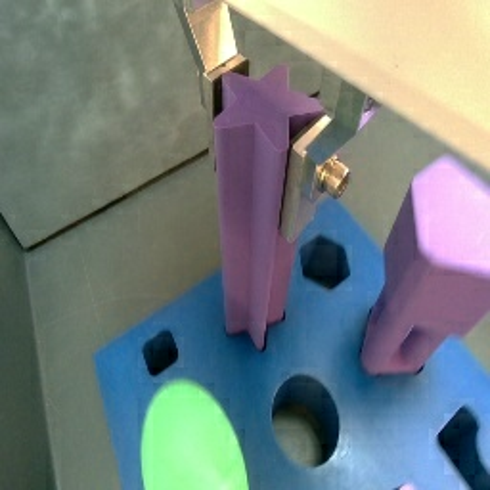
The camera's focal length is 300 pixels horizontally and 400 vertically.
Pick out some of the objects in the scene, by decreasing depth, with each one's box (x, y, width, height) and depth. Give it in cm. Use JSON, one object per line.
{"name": "blue board with holes", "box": [96, 201, 394, 289], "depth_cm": 18.7}
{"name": "purple hexagonal prism", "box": [362, 155, 128, 220], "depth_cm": 12.8}
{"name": "purple hexagonal prism", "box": [214, 67, 109, 281], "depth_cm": 11.2}

